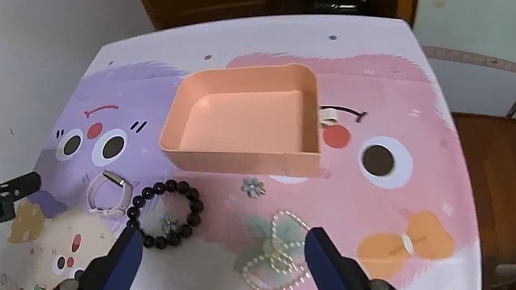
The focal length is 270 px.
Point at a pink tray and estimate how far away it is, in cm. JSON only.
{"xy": [253, 119], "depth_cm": 34.6}
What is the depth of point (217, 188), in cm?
30.9
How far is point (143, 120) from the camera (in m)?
0.402
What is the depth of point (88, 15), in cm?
105.5
